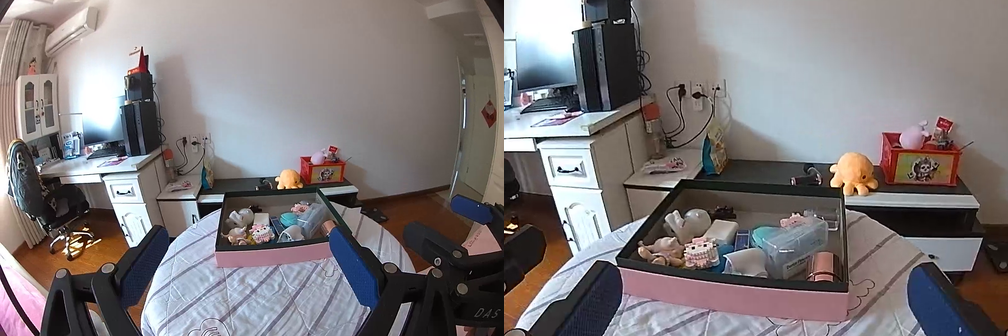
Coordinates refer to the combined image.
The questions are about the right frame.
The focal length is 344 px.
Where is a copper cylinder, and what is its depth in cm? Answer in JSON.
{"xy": [823, 266], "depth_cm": 37.9}
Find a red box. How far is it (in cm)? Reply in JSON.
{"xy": [920, 159], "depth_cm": 130.0}
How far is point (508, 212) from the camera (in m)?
1.828
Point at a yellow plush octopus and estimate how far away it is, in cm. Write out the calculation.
Position in the image: (854, 172)
Edge pixels: (831, 174), (874, 173)
Apparent size = √((874 − 831)² + (174 − 173)²) = 43 px
Physical size ≈ 17.0 cm
Distance from the camera = focal length × physical size ÷ apparent size = 344 × 17.0 ÷ 43 = 136.0 cm
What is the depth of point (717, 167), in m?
1.499
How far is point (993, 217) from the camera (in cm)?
155.1
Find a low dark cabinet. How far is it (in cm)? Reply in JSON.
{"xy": [880, 191], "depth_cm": 129.6}
